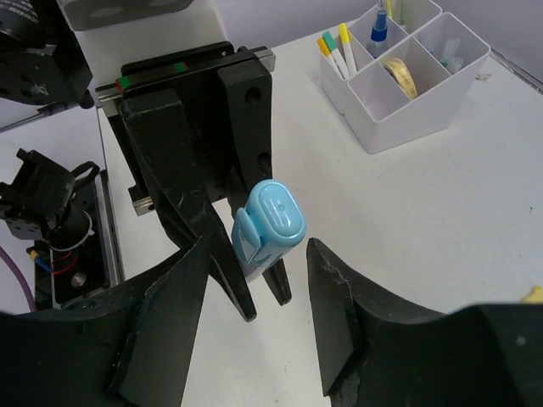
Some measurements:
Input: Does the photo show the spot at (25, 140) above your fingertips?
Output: yes
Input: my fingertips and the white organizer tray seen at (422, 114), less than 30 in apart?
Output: yes
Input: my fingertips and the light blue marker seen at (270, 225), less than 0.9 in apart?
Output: no
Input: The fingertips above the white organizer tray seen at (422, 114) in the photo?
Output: no
